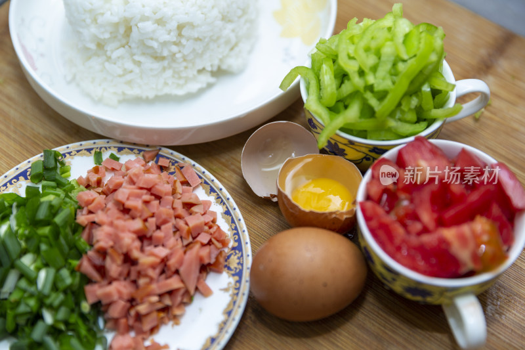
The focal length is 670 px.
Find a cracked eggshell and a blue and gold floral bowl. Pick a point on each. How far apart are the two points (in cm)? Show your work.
Cracked eggshell: pixel (311, 172), depth ~ 38.8 cm
Blue and gold floral bowl: pixel (380, 148), depth ~ 36.4 cm
Gap across the image ~ 3.8 cm
Depth gap = 38.8 - 36.4 = 2.4 cm
Straight-line distance = sqrt(gap across the image**2 + depth gap**2) = sqrt(3.8**2 + 2.4**2) = 4.5 cm
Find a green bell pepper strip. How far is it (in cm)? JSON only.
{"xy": [407, 76], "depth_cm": 34.7}
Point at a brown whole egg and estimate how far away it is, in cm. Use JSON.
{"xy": [306, 273], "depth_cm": 33.8}
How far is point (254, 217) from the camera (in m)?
0.405
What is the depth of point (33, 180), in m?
0.392
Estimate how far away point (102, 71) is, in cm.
43.3
